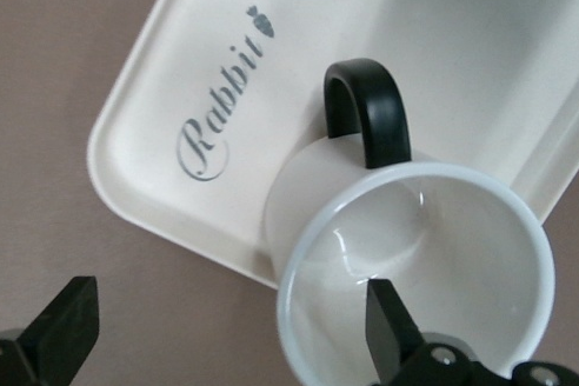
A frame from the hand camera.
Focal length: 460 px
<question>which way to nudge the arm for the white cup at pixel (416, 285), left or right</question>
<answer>Right</answer>
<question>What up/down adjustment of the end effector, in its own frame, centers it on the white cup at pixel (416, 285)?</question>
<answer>Down: 2.1 cm</answer>
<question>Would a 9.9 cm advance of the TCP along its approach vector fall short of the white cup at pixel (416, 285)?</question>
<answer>Nope</answer>
